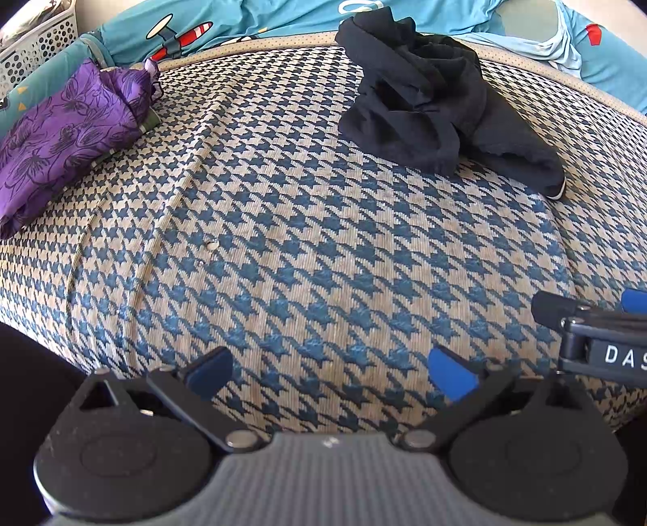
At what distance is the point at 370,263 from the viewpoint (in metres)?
0.19

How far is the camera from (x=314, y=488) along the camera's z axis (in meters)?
0.05

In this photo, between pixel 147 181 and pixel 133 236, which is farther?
pixel 147 181

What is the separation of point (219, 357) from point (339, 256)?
0.10 meters

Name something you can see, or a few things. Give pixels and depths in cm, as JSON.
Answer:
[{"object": "black garment", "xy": [437, 109], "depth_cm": 20.7}]

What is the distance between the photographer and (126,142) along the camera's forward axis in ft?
0.87

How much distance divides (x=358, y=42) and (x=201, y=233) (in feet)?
0.64

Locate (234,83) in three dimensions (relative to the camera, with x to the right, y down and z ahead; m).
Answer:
(-0.129, -0.263, 0.328)

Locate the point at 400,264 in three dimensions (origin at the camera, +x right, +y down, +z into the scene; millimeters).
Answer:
(44, -9, 187)

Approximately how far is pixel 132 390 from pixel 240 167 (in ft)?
0.71

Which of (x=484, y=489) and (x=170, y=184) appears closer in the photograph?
(x=484, y=489)

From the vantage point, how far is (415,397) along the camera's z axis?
158mm

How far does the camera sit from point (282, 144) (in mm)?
260

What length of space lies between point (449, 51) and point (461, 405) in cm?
29.9

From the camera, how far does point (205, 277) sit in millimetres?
191

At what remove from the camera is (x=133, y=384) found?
0.255 feet

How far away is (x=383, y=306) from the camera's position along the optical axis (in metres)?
0.17

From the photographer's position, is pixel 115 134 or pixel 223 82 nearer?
pixel 115 134
